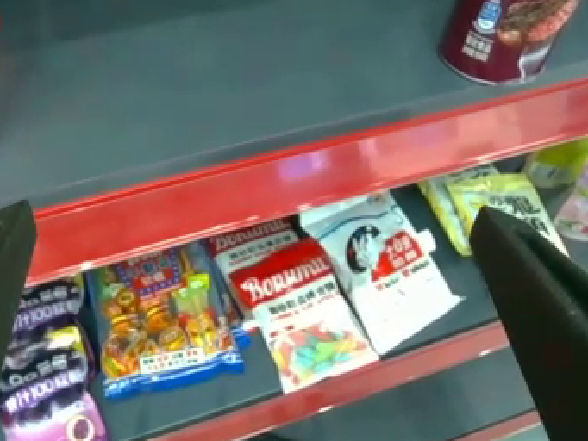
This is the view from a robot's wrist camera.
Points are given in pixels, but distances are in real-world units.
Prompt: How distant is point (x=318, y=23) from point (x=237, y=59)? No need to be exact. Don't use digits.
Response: seven centimetres

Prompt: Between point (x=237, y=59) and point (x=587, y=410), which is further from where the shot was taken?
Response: point (x=237, y=59)

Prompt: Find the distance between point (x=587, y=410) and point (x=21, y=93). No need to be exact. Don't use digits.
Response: thirty-four centimetres

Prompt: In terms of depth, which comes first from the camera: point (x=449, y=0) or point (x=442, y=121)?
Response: point (x=442, y=121)

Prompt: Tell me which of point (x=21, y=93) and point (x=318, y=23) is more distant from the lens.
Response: point (x=318, y=23)

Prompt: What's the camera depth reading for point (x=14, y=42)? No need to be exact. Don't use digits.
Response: thirty-seven centimetres

